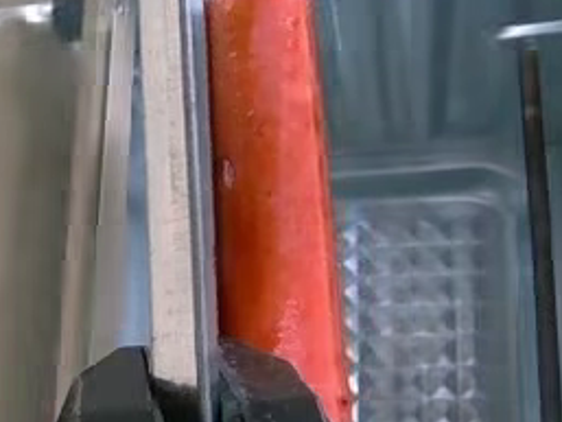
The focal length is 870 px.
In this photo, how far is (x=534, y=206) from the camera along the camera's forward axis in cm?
37.5

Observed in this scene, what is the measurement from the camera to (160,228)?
8.2 centimetres

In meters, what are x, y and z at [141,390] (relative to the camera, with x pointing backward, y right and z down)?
(-0.074, -0.012, 0.016)

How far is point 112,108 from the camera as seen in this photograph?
0.757ft

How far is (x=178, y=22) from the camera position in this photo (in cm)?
8.8

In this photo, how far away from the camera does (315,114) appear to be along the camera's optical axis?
118mm

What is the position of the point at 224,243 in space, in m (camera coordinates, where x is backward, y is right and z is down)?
(-0.108, -0.007, 0.004)

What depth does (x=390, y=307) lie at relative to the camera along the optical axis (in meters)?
0.387

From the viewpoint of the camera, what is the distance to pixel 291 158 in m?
0.112

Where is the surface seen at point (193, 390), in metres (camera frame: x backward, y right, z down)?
(-0.077, -0.008, 0.016)

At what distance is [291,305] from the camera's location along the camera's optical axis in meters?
0.106

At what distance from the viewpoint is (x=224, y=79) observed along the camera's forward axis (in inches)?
4.49
